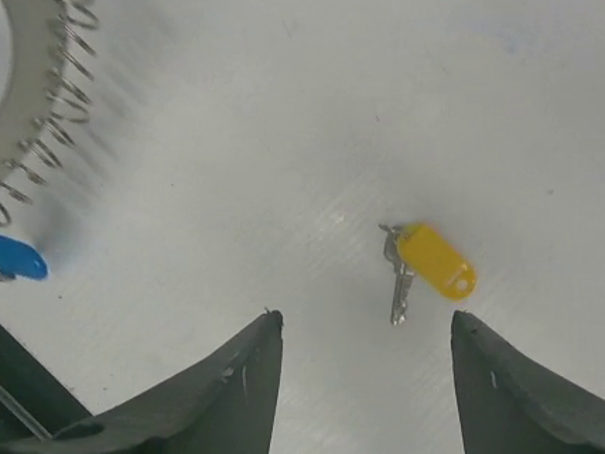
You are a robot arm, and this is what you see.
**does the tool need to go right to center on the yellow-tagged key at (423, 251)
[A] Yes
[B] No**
[A]

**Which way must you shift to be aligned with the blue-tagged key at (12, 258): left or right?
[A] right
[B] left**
[B]

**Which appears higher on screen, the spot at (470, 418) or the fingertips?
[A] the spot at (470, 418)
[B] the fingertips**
[B]

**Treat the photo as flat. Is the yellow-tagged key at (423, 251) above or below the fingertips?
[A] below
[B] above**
[B]

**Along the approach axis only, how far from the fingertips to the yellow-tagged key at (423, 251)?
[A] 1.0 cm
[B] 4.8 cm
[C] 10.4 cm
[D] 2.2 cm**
[C]

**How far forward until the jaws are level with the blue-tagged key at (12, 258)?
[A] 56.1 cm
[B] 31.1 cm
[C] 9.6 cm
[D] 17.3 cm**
[C]

